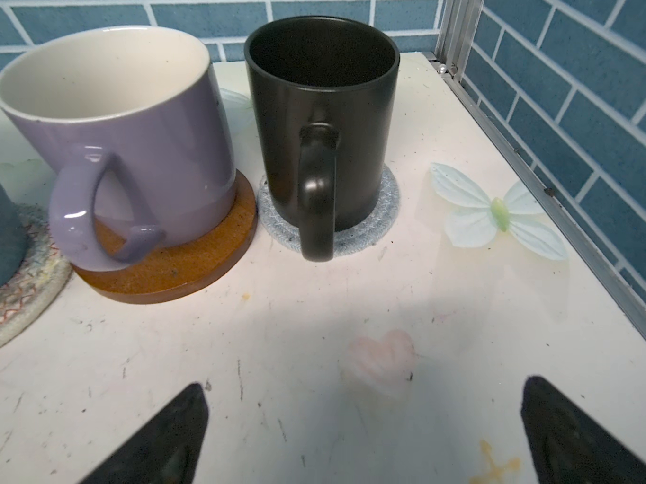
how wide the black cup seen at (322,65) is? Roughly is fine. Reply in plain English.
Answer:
About 3 inches.
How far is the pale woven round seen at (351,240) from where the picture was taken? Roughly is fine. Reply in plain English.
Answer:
I'd say 8 inches.
